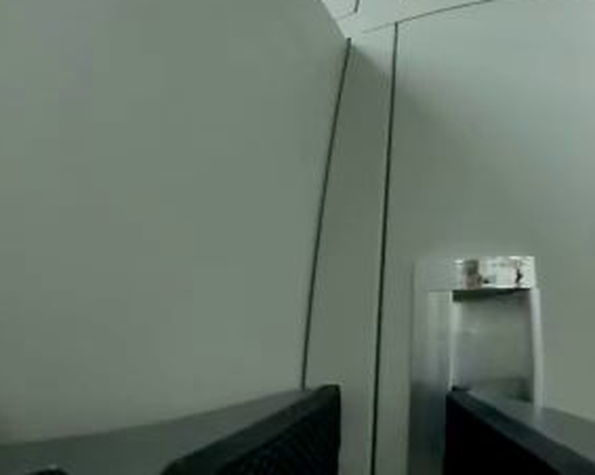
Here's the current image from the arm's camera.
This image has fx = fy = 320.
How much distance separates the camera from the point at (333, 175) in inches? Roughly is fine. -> 6
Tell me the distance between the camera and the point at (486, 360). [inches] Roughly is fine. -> 3
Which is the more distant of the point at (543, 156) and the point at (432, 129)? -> point at (432, 129)
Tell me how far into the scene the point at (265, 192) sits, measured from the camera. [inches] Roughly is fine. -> 5
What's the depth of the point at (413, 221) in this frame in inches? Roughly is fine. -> 5
